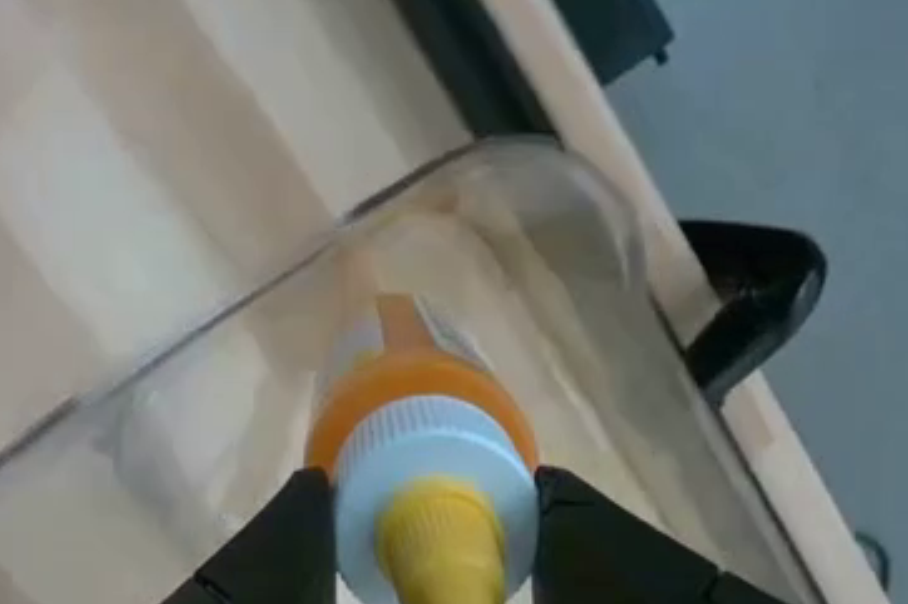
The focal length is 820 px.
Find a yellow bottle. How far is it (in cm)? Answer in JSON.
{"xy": [420, 439], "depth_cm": 9.7}
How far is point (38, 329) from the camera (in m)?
0.265
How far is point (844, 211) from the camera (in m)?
1.155
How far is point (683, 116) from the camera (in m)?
1.112
